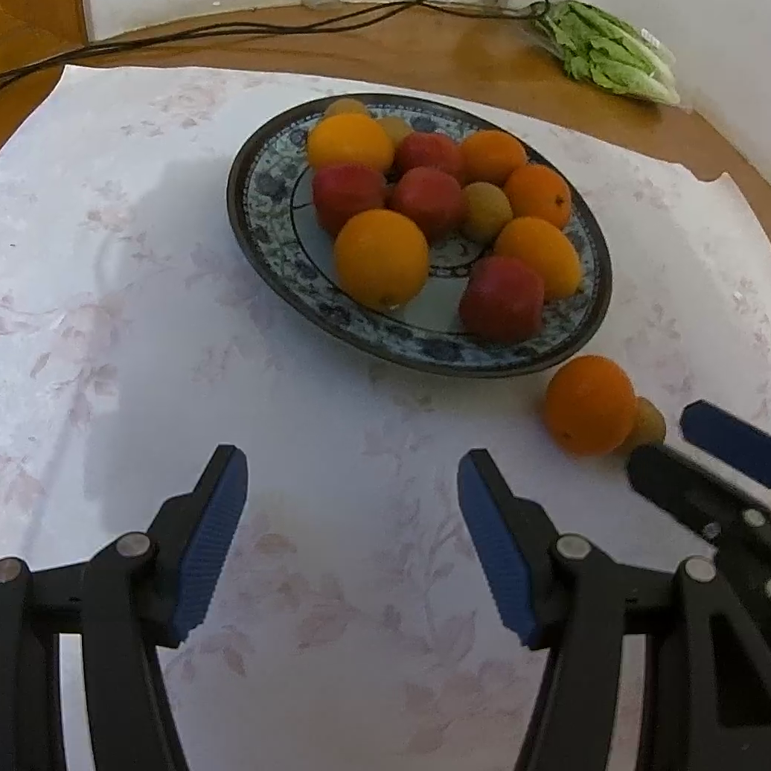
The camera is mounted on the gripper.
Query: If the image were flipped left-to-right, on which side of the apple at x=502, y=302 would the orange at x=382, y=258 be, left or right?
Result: Right
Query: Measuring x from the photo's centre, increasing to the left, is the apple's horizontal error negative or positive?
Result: Negative
